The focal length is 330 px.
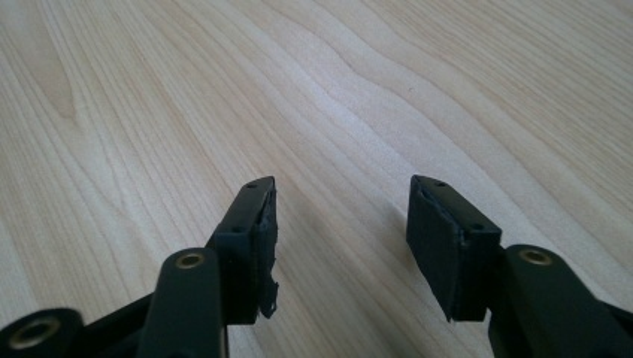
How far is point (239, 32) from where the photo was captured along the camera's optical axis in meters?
0.15

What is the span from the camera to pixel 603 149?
4.66 inches

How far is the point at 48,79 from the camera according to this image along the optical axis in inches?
5.71

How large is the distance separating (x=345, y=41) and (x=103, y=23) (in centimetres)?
11.7

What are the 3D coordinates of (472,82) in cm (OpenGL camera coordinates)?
(6.4, 3.9, -13.2)

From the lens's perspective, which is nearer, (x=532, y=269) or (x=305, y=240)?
(x=532, y=269)

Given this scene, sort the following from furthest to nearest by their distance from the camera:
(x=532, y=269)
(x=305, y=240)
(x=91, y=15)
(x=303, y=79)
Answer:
(x=91, y=15), (x=303, y=79), (x=305, y=240), (x=532, y=269)

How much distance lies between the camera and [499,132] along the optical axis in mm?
124

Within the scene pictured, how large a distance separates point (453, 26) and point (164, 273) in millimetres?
148

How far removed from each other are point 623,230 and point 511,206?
3.6 cm

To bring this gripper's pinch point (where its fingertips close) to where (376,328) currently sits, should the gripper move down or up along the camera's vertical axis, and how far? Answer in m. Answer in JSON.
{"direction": "down", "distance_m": 0.041}

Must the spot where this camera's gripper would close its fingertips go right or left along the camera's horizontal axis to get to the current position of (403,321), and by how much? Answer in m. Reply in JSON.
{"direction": "right", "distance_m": 0.019}

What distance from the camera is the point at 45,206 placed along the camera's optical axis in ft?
0.41

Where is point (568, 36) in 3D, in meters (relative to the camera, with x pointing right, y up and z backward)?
(0.107, 0.061, -0.137)

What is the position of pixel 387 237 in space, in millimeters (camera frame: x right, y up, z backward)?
(25, -20, -112)

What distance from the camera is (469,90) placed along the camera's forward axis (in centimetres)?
13.1

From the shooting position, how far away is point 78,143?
0.434 ft

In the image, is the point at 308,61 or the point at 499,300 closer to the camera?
the point at 499,300

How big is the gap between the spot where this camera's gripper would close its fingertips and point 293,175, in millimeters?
21

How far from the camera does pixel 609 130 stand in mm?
121

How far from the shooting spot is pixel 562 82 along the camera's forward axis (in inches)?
5.09

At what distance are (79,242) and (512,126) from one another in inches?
6.60

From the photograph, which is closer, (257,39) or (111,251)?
(111,251)

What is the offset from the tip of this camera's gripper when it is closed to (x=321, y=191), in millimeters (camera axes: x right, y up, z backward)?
(-7, 2, -7)

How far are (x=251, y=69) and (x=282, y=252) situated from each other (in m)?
0.08

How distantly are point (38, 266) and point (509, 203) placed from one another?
16.9cm

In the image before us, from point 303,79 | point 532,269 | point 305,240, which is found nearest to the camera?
point 532,269
